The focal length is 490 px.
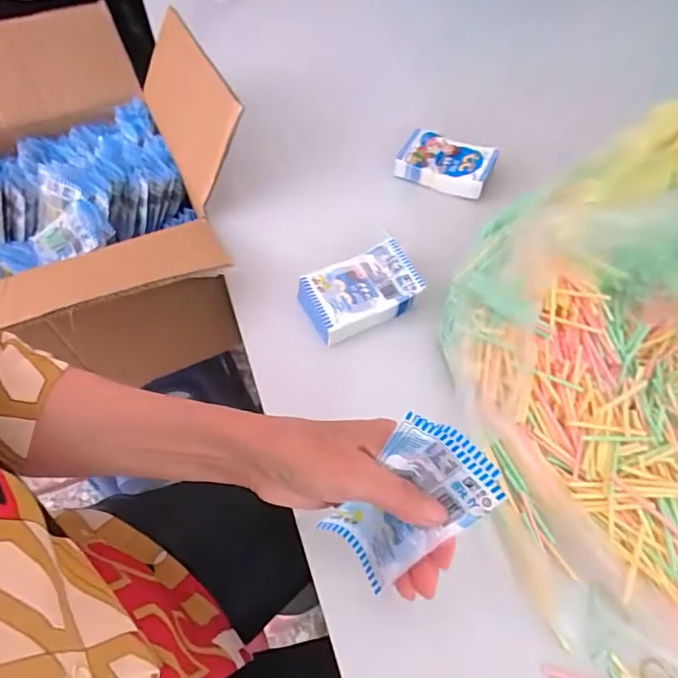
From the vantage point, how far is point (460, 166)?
573 mm

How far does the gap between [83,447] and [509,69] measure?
1.356m

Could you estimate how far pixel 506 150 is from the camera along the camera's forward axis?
4.987 ft

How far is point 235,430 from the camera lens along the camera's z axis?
0.294 metres

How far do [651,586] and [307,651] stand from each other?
32.4 centimetres

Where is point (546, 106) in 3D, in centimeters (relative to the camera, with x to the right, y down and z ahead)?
(57.1, -64.1, 136.1)

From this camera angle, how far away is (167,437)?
30.7 centimetres

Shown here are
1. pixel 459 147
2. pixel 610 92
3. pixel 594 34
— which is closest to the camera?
pixel 459 147

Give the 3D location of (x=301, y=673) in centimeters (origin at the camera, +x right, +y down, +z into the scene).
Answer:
(-3.6, 31.5, 46.6)

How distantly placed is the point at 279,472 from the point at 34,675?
13.4 cm

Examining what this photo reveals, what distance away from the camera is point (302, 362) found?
53.5 cm

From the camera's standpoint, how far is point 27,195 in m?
0.632

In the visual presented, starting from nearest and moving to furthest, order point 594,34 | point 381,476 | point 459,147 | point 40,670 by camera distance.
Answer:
1. point 40,670
2. point 381,476
3. point 459,147
4. point 594,34

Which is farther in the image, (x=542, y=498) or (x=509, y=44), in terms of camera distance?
(x=509, y=44)

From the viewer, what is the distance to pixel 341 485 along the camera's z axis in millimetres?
275

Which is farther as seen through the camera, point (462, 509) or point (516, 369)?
point (516, 369)

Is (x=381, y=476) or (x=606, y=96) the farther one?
(x=606, y=96)

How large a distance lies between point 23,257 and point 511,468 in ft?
2.103

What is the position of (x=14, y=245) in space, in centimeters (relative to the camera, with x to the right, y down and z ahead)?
(-42.4, -12.3, 64.6)

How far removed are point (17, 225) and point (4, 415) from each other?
43.6 centimetres

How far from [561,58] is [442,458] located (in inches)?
53.03

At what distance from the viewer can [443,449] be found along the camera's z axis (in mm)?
278

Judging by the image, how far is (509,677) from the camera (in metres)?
0.332
